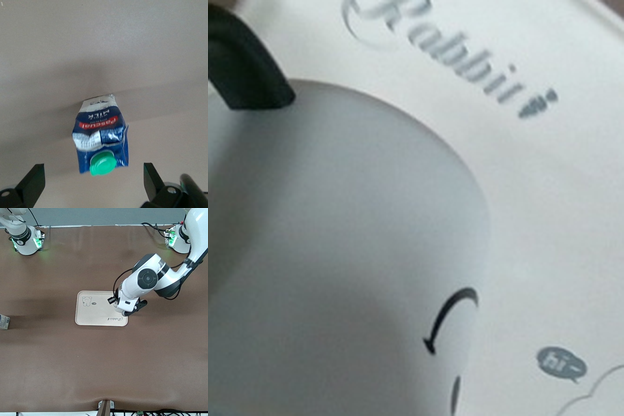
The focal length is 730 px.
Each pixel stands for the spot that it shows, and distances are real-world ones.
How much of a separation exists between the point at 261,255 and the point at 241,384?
0.95 inches

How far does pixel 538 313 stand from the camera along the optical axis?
0.329m

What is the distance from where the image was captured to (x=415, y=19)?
269mm

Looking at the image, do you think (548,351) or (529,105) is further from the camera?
(548,351)

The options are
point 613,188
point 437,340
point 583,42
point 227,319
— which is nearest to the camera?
point 227,319

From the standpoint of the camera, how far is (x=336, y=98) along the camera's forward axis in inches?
6.07

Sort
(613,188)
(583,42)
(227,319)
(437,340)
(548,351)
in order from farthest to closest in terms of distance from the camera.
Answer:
(548,351) > (613,188) > (583,42) > (437,340) > (227,319)

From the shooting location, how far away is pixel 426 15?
269 mm

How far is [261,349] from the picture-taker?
4.61 inches

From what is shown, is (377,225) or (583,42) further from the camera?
(583,42)

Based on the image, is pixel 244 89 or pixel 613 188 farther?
pixel 613 188

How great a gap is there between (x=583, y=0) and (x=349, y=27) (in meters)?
0.087

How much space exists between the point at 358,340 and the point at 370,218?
0.024 m

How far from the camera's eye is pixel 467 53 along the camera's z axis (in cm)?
27.5

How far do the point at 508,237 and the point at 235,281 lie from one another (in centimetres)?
20.0

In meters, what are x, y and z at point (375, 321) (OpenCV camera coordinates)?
(-0.007, 0.020, 0.130)

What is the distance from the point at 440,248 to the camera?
5.80 inches

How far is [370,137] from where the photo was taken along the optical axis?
0.150m

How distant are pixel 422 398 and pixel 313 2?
175 mm

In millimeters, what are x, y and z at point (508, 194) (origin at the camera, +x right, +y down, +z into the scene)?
(39, -6, 302)

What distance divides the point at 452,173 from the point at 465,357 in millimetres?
40

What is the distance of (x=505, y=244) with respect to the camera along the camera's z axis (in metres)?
0.312

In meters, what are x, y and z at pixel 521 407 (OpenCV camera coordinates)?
(0.053, 0.099, 0.353)
